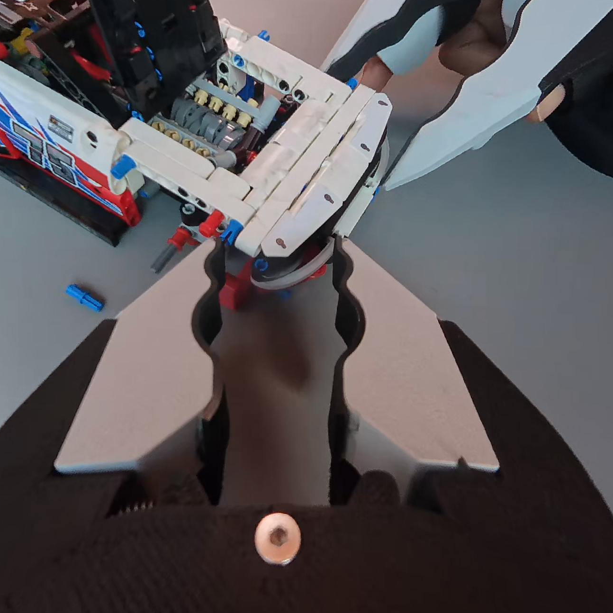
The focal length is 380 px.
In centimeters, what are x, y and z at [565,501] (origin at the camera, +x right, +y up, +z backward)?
(3.9, -2.9, -6.4)

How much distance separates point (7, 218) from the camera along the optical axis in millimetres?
164

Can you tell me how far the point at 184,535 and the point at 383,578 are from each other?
26 millimetres

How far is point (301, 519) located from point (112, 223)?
154 mm

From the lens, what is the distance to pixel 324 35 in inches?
9.61

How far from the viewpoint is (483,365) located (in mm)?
86

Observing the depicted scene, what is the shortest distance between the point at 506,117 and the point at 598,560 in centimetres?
14.7

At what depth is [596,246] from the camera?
0.692 ft

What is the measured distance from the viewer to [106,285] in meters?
0.161

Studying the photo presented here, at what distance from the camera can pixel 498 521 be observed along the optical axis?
6.1cm

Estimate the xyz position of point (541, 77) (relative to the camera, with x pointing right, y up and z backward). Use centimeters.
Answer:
(8.7, 8.6, -14.2)

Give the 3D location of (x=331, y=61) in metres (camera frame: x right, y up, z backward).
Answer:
(0.011, 0.113, -0.167)

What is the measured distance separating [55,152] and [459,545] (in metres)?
0.179

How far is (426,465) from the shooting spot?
67 mm

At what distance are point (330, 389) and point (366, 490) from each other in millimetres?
99

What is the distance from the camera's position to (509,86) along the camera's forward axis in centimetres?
14.5

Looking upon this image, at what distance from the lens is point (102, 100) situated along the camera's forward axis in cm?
13.1
